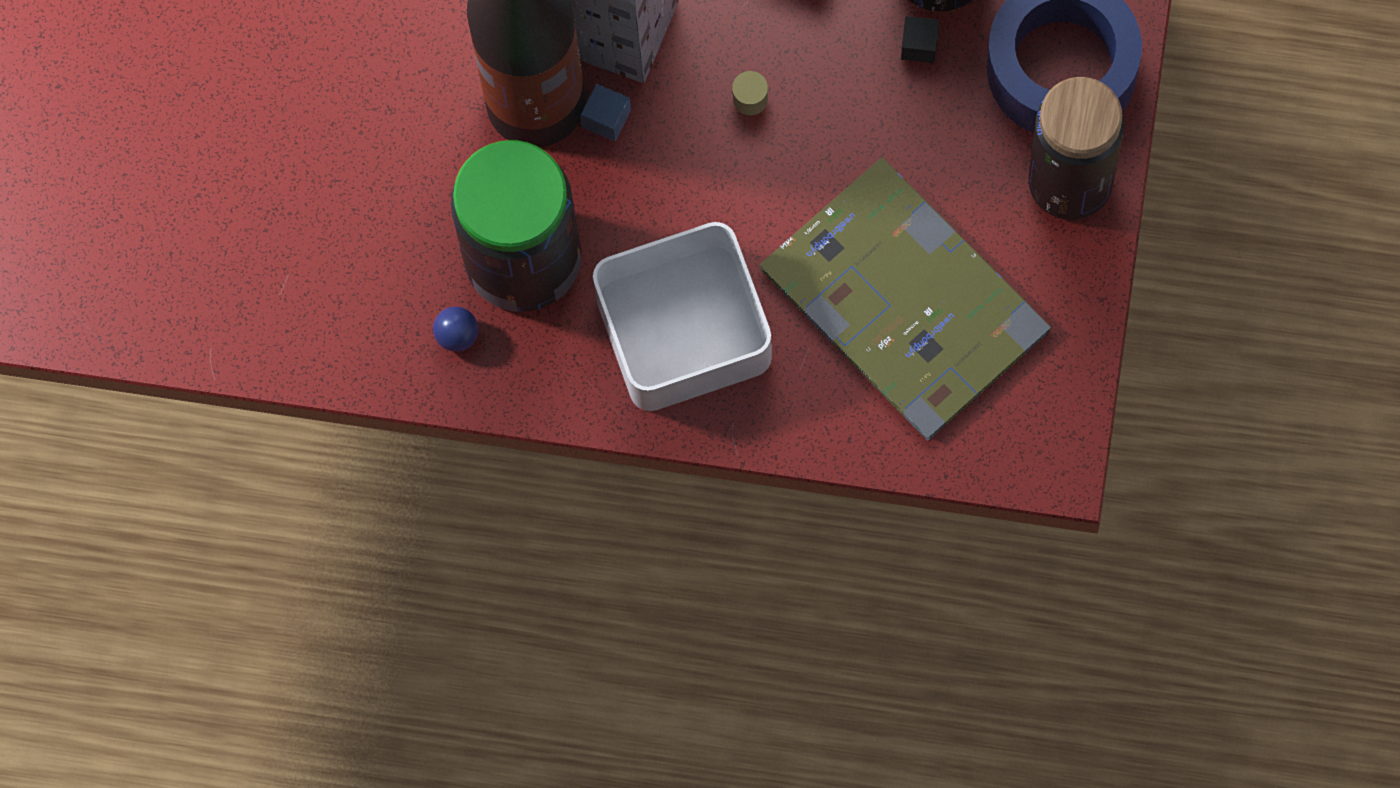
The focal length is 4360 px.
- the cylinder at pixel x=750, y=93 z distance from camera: 3.3 m
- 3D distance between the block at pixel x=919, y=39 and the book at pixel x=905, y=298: 0.2 m
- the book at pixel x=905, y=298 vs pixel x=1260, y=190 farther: Pixel x=1260, y=190
